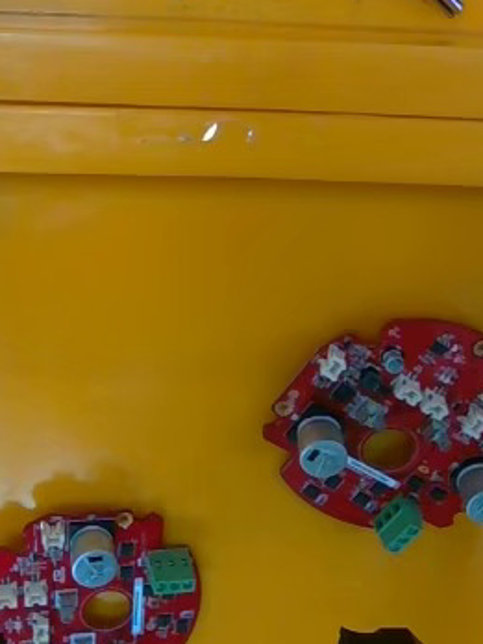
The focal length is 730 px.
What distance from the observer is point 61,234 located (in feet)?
0.76

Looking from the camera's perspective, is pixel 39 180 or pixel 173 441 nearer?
pixel 39 180

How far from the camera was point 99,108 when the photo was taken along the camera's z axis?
0.16 meters

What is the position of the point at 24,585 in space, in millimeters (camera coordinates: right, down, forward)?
(-81, 98, 265)

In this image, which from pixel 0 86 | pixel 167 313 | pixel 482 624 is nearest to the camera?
pixel 0 86

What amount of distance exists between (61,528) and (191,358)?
7.7 centimetres

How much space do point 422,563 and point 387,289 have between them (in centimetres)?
12.0

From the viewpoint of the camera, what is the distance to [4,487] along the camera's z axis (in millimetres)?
265

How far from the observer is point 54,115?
15.8 cm

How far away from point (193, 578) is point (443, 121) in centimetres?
18.5

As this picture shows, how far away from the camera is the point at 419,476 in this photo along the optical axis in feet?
0.90

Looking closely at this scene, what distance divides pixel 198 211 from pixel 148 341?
48 mm

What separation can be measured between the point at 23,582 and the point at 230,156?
18.5 centimetres

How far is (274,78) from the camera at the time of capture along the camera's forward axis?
0.528 ft

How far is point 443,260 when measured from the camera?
25.1 cm

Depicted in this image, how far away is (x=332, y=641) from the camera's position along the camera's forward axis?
1.021 ft

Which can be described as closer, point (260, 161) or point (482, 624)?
point (260, 161)

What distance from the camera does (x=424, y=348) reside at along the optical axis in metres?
0.25

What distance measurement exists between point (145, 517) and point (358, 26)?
18.5cm

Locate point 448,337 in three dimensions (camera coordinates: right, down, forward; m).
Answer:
(0.068, 0.005, 0.245)

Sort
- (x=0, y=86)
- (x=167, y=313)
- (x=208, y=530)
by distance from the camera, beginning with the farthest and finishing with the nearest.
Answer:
1. (x=208, y=530)
2. (x=167, y=313)
3. (x=0, y=86)

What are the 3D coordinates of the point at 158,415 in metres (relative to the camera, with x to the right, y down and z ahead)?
(-0.030, 0.034, 0.261)

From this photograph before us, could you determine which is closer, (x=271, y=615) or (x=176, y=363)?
(x=176, y=363)
